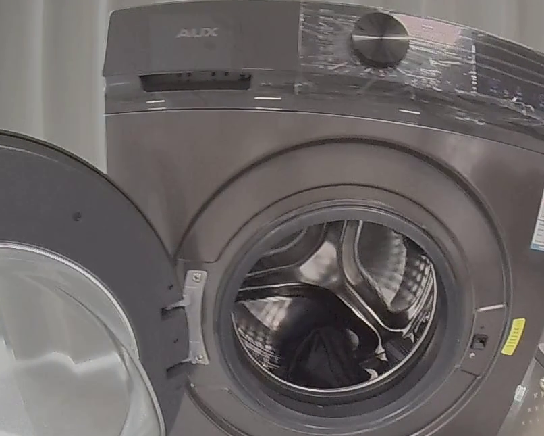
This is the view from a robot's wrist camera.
* **more remote of the point at (451,144) and the point at (201,435):** The point at (201,435).
* **more distant: the point at (404,57) or the point at (337,409):** The point at (337,409).
* **deeper object, the point at (255,302) vs the point at (297,82):** The point at (255,302).
* **dist the point at (255,302) to the point at (451,144):** 49.1 cm.
* **the point at (517,91) depth:** 35.0 cm.
